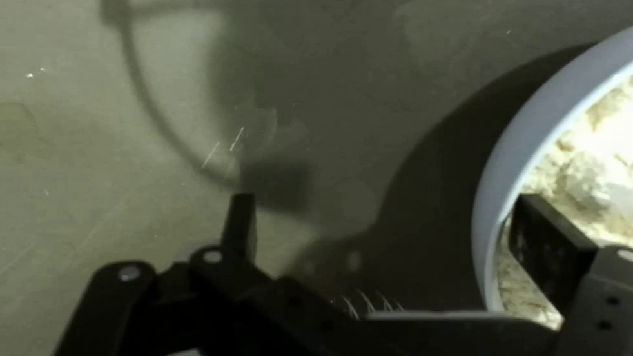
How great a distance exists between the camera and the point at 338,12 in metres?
0.20

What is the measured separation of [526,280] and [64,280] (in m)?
0.23

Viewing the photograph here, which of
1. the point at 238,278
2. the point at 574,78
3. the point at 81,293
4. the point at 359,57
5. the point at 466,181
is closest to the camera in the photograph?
the point at 238,278

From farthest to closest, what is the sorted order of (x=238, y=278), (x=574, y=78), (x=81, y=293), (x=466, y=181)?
(x=81, y=293)
(x=466, y=181)
(x=574, y=78)
(x=238, y=278)

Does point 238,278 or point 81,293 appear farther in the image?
point 81,293

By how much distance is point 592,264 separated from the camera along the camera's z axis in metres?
0.12

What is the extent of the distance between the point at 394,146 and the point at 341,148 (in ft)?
0.08

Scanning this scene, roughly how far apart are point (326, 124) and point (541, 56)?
0.315ft

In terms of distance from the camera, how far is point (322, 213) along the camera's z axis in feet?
0.78

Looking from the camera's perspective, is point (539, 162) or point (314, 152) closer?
point (539, 162)

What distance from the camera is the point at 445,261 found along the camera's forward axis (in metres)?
0.25

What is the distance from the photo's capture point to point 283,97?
214 millimetres

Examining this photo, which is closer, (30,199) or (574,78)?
(574,78)

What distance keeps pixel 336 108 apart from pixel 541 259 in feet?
0.35

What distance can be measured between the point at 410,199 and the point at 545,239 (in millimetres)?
93

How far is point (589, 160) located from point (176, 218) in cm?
18.3

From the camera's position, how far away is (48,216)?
242 millimetres

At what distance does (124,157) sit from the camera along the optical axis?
0.745 feet

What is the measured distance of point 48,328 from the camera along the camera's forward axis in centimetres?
27.2

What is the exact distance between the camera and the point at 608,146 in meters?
0.16

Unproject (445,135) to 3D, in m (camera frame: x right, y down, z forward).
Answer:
(0.059, -0.020, 0.219)

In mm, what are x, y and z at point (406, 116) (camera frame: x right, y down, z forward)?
(41, -28, 216)

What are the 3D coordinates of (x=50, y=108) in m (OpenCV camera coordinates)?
(-0.126, -0.033, 0.218)
